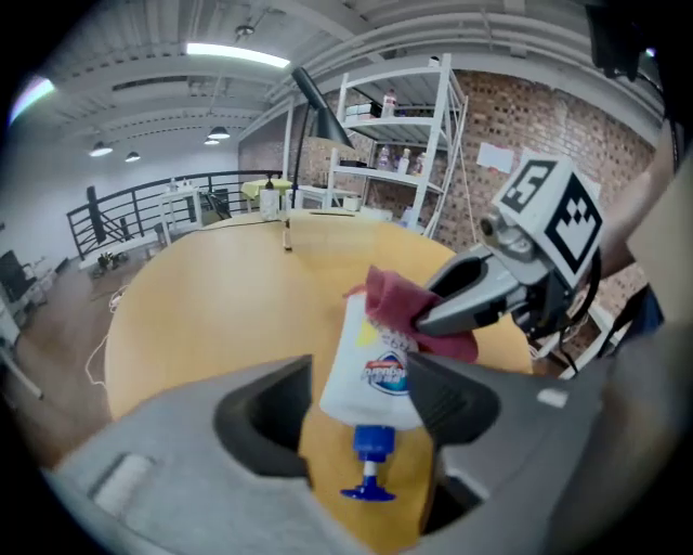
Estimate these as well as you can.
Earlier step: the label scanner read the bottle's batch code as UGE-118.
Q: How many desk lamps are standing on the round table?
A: There is one desk lamp on the table.
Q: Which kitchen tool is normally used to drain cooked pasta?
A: A colander
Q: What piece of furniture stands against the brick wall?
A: A white shelving unit
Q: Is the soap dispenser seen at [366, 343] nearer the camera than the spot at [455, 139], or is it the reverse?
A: That's the soap dispenser seen at [366, 343].
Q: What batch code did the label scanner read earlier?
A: UGE-118
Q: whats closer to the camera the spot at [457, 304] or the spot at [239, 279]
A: The nearer one is the spot at [457, 304].
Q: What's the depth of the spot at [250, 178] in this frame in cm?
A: It's roughly 310.4 cm from the lens.
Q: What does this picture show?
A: A gripper holds a white pump bottle over a round wooden table while a second gripper presses a reddish cloth against it, in a room with a brick wall and metal shelves.
